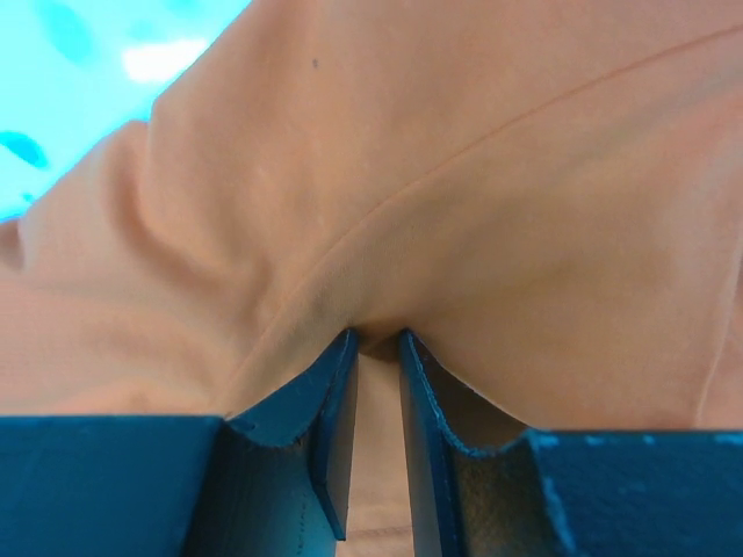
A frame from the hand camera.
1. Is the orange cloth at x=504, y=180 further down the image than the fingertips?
No.
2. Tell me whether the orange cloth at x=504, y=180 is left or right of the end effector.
Right.
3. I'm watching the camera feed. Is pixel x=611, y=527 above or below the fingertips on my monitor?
Below.
